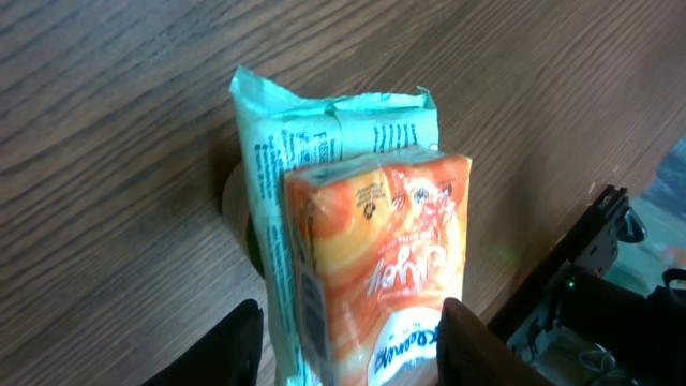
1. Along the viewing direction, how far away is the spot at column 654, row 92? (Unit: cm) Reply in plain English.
Judging by eye, the spot at column 654, row 92 is 43.2 cm from the camera.
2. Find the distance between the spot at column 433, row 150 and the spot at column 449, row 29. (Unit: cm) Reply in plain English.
The estimated distance from the spot at column 449, row 29 to the spot at column 433, row 150 is 18.4 cm.
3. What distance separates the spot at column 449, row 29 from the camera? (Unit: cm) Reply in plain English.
The image puts the spot at column 449, row 29 at a depth of 25.5 cm.
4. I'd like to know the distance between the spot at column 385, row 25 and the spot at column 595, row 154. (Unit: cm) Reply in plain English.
Straight-line distance, the spot at column 385, row 25 to the spot at column 595, row 154: 32.0 cm.
